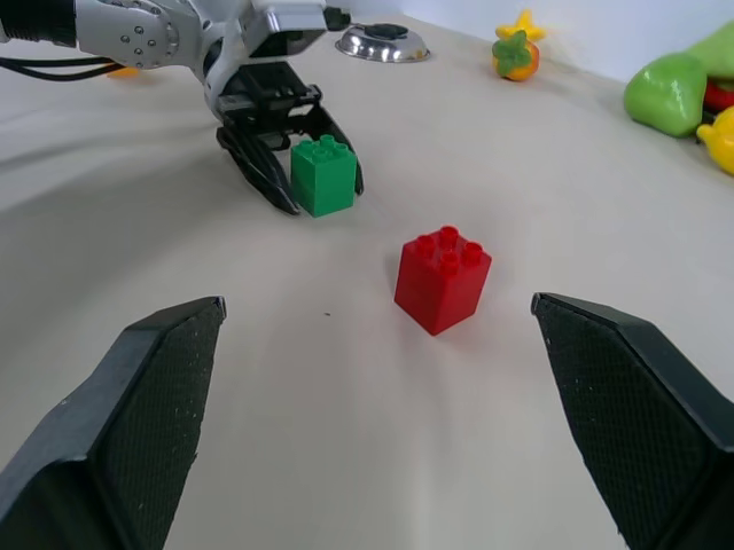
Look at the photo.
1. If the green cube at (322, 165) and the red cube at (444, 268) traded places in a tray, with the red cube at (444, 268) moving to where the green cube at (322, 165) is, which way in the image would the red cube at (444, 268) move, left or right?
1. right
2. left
2. left
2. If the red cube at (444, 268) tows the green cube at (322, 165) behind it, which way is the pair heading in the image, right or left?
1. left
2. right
2. right
